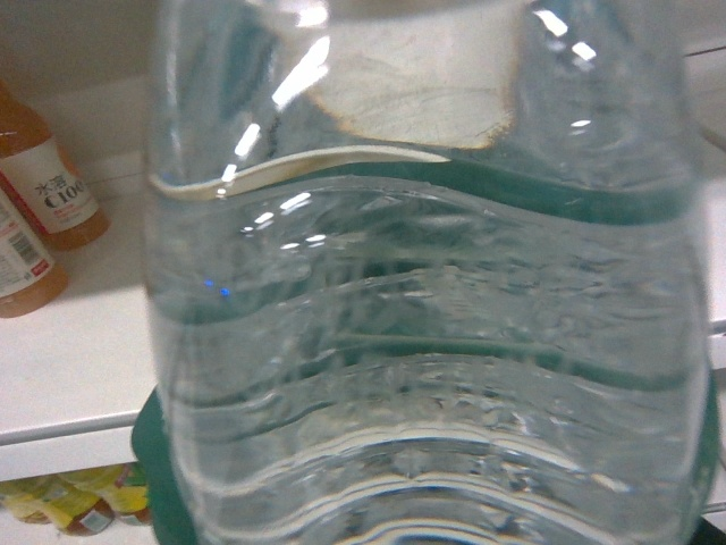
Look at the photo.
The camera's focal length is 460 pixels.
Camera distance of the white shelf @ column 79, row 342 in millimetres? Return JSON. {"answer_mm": 350}
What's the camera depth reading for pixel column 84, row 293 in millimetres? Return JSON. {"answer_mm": 400}
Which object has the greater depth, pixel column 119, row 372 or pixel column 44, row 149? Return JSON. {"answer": "pixel column 44, row 149"}
